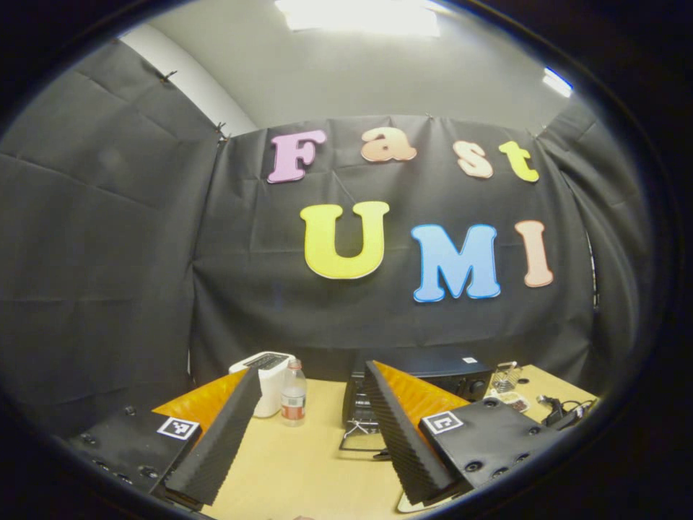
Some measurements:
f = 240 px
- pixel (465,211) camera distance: 870 mm
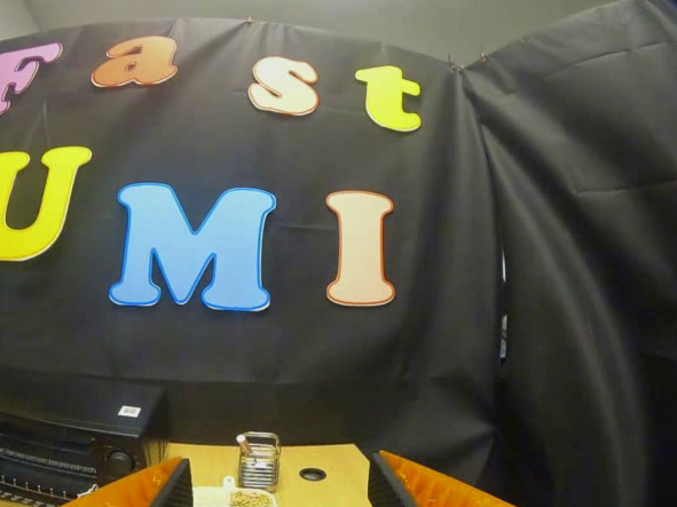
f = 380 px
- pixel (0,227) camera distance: 587 mm
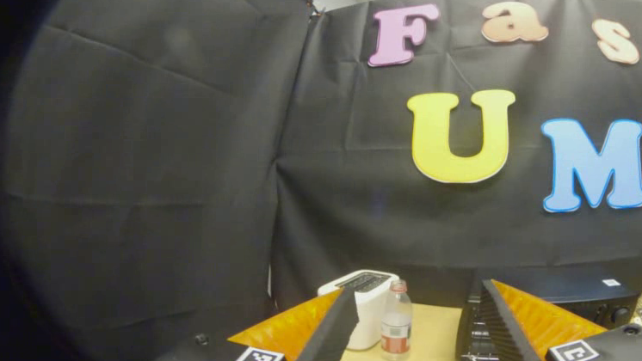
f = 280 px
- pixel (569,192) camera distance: 542 mm
